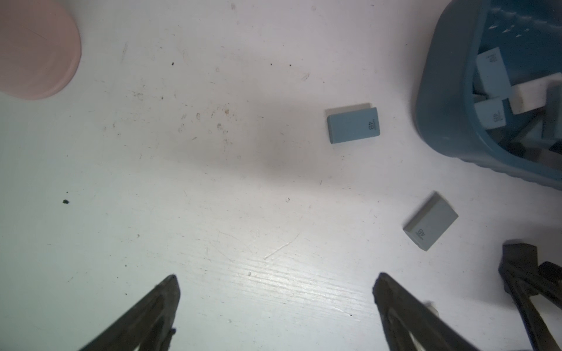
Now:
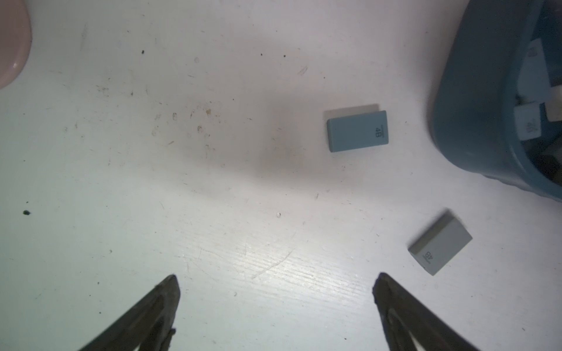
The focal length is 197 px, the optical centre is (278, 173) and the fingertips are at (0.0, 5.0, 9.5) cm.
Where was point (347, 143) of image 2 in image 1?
[345, 136]
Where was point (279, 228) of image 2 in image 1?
[288, 211]
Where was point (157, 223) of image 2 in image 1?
[180, 209]
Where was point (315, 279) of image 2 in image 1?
[321, 258]
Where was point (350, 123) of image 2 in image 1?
[346, 118]
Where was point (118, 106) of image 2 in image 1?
[150, 108]
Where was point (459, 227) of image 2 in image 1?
[446, 206]
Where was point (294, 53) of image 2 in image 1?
[298, 63]
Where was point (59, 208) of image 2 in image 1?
[94, 197]
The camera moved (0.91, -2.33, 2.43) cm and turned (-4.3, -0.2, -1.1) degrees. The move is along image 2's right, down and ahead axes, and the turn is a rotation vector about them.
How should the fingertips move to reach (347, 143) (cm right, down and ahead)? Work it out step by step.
Same point in image 1: (345, 136)
Lens distortion: small
Corrected for the turn = (345, 136) rotated by (4.3, 0.2, 1.1) degrees = (348, 122)
Parallax in y = 122 - 143 = -21 px
Pixels from centre = 122 - 173 = -51 px
Depth = (focal length × move down - pixels from centre × move ahead) / parallax = (197 × (-2.33) - (-51) × 2.43) / (-21) = (-459.01 - (-123.93)) / (-21) = -335.08 / (-21) = 16.0 cm
Right of the camera ≈ 5.7 cm
Down from the camera ≈ -2.2 cm
From the fingertips = (right, down, depth) - fingertips = (5.7, -2.2, 16.0) - (0.0, 5.0, 9.5) = (5.7, -7.2, 6.5) cm
Between the fingers? no
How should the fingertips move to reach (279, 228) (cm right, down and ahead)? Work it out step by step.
Same point in image 1: (288, 211)
Lens distortion: small
Corrected for the turn = (288, 211) rotated by (4.3, 0.2, 1.1) degrees = (288, 196)
Parallax in y = 196 - 228 = -32 px
Pixels from centre = 196 - 173 = 23 px
Depth = (focal length × move down - pixels from centre × move ahead) / parallax = (197 × (-2.33) - 23 × 2.43) / (-32) = (-459.01 - 55.89) / (-32) = -514.9 / (-32) = 16.1 cm
Right of the camera ≈ 0.1 cm
Down from the camera ≈ 4.2 cm
From the fingertips = (right, down, depth) - fingertips = (0.1, 4.2, 16.1) - (0.0, 5.0, 9.5) = (0.1, -0.8, 6.6) cm
Between the fingers? no
